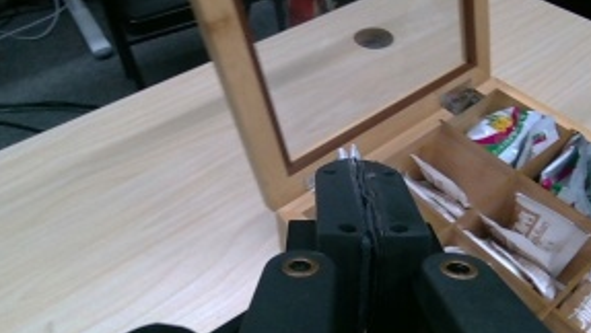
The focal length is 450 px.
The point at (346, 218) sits 8.8 centimetres from the camera.
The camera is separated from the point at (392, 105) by 33.3 centimetres.
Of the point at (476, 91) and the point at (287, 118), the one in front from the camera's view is the point at (287, 118).
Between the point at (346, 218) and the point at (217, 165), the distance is 35.0 centimetres.
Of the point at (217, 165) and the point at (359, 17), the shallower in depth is the point at (359, 17).
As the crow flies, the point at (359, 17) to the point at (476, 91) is 13.2 centimetres.
